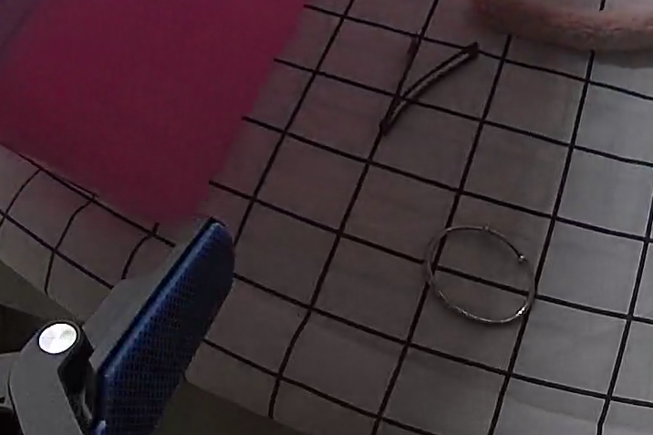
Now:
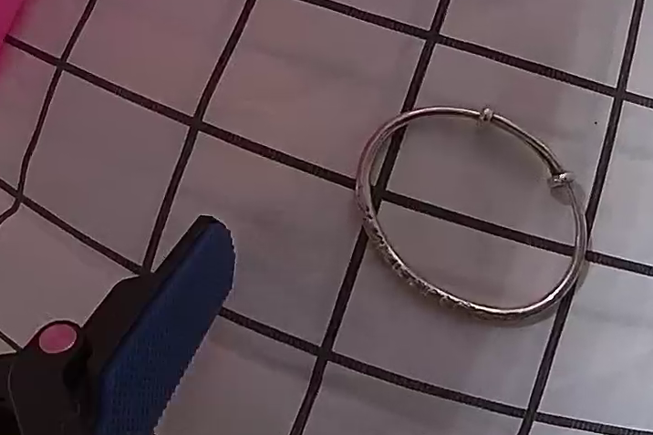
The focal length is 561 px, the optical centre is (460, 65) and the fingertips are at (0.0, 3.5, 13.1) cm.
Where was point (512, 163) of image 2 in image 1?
[498, 252]
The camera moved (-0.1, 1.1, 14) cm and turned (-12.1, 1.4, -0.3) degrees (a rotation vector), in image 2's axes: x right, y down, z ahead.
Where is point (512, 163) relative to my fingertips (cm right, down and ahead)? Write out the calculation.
In image 1: (498, 252)
Lens distortion: too large to triangulate
Depth by eye ≈ 12.5 cm
Right of the camera = (x − centre x) × depth ÷ focal length = (512 − 460) × 12.5 ÷ 561 = 1.2 cm
Down from the camera = (y − centre y) × depth ÷ focal length = (163 − 65) × 12.5 ÷ 561 = 2.2 cm
From the fingertips = (right, down, depth) − fingertips = (1.2, 2.2, 12.5) − (0.0, 3.5, 13.1) = (1.2, -1.3, -0.6) cm
Would the fingertips close on that exact spot? maybe
